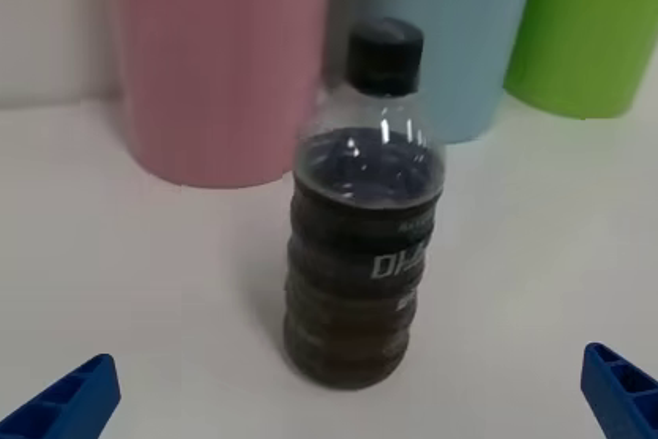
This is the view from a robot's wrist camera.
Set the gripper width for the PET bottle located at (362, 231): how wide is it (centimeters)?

about 6.4 centimeters

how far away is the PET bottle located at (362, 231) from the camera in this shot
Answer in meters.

about 0.261 meters

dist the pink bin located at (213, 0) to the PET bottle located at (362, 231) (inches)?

about 8.0 inches

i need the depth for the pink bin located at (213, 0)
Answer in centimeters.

about 38.3 centimeters

